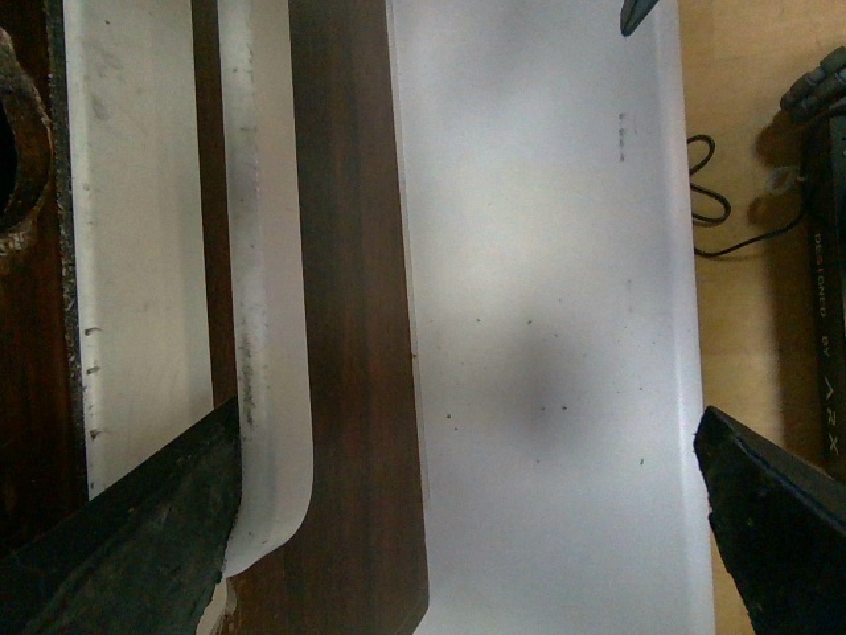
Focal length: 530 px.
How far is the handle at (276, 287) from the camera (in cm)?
9.8
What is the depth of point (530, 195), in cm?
23.7
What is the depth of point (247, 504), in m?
0.09
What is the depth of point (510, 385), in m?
0.24
